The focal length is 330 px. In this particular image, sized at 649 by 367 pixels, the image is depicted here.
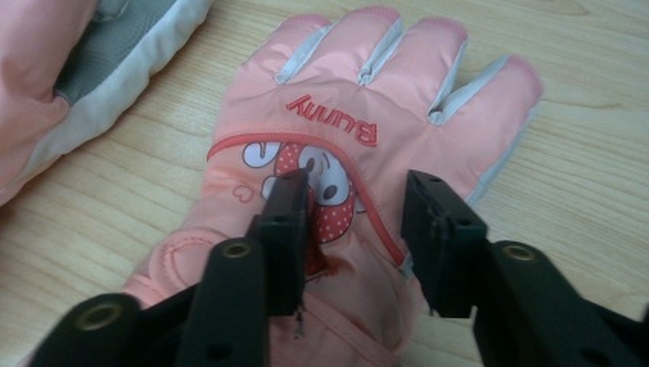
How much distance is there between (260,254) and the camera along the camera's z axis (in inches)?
2.62

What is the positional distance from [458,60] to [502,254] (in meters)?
0.097

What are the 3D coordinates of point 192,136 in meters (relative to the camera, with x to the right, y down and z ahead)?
(-0.057, -0.020, 0.144)

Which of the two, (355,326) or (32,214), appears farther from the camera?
(32,214)

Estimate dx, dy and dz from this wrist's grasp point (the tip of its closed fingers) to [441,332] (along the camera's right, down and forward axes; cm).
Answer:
(3.5, 4.9, 1.1)

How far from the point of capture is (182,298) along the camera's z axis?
0.210ft

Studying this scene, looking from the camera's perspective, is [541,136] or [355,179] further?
[541,136]

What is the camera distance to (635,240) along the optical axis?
14.4 centimetres

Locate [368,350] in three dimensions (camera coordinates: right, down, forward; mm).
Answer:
(11, 43, 84)

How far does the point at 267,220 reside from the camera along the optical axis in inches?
2.83

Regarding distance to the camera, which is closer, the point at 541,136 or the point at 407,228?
the point at 407,228

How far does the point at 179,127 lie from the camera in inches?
5.69

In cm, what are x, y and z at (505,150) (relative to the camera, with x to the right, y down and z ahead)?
(6.6, -1.2, 11.9)

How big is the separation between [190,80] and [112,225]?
2.84 inches

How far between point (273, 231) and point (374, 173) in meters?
0.044

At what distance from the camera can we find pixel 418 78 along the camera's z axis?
123 millimetres

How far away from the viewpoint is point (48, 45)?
4.16 inches

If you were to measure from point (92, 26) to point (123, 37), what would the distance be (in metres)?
0.013

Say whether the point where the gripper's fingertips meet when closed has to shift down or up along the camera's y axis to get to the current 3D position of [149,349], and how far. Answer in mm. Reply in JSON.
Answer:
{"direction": "down", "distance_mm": 22}

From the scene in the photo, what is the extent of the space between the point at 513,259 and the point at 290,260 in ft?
0.149

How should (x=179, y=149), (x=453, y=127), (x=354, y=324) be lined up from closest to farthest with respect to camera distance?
(x=354, y=324) < (x=453, y=127) < (x=179, y=149)

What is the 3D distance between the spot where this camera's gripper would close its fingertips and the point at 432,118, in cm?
4.3

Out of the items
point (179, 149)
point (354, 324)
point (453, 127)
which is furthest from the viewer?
point (179, 149)

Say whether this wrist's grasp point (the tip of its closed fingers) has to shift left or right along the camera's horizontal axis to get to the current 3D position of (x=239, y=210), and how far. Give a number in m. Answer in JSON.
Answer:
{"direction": "left", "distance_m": 0.034}

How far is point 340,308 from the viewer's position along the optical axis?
8.7 cm

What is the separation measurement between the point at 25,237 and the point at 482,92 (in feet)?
0.589

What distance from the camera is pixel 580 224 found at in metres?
0.145
